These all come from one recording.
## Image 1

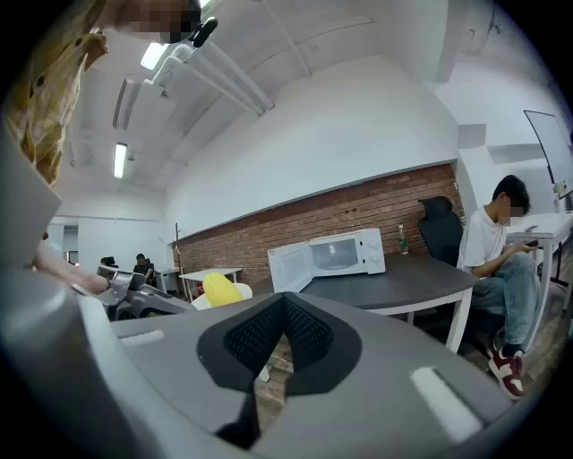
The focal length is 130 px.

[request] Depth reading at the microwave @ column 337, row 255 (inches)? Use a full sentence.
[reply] From where the picture was taken, the microwave @ column 337, row 255 is about 32.7 inches away.
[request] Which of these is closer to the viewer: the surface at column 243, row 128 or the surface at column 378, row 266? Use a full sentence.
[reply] Depth-wise, of the surface at column 243, row 128 and the surface at column 378, row 266, the nearer is the surface at column 378, row 266.
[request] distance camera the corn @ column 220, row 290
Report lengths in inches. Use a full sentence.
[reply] The distance from the camera to the corn @ column 220, row 290 is 7.7 inches.
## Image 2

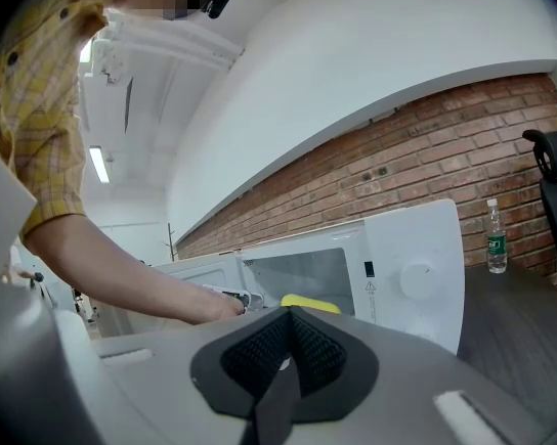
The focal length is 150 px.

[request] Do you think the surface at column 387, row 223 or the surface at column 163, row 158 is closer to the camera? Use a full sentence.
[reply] Between the surface at column 387, row 223 and the surface at column 163, row 158, the one that comes first in depth is the surface at column 387, row 223.
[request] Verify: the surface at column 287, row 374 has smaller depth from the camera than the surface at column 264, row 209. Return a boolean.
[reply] true
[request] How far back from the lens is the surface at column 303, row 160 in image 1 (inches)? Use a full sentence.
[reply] As far as I can tell, the surface at column 303, row 160 in image 1 is 49.2 inches from the camera.
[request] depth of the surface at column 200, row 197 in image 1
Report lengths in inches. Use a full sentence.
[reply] From where the picture was taken, the surface at column 200, row 197 in image 1 is about 85.6 inches away.
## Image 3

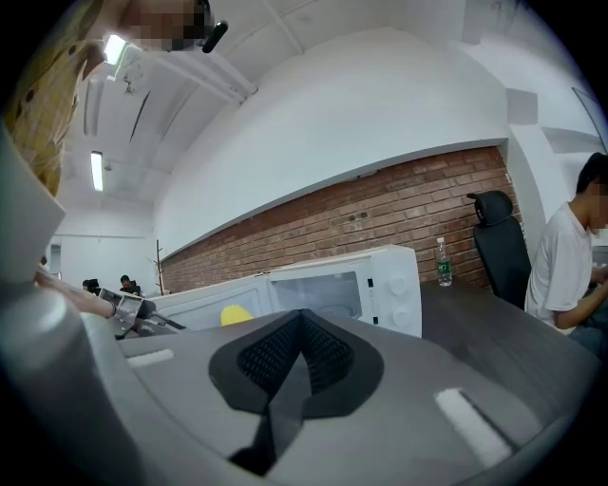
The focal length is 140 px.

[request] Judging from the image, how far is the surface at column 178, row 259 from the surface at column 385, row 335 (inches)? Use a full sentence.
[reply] The direct distance between the surface at column 178, row 259 and the surface at column 385, row 335 works out to 118.8 inches.
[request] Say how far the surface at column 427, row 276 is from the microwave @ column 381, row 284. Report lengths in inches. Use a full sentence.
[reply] Measured in 3D, the distance from the surface at column 427, row 276 to the microwave @ column 381, row 284 is 23.1 inches.
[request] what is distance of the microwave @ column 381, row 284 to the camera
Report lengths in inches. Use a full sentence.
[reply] In camera coordinates, the microwave @ column 381, row 284 has a depth of 11.4 inches.
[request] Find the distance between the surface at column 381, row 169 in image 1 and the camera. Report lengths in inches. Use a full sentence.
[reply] In camera coordinates, the surface at column 381, row 169 in image 1 has a depth of 36.4 inches.
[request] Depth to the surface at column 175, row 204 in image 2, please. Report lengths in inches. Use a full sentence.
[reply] Seen from the camera, the surface at column 175, row 204 in image 2 lies at a depth of 107.0 inches.
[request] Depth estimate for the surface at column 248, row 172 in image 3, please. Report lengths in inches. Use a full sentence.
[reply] The range from the camera to the surface at column 248, row 172 in image 3 is 40.0 inches.
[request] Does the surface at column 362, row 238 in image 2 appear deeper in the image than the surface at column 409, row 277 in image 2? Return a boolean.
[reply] true
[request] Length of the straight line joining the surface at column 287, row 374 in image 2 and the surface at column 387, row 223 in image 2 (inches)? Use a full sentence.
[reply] A string stretched from the surface at column 287, row 374 in image 2 to the surface at column 387, row 223 in image 2 would measure 12.0 inches.
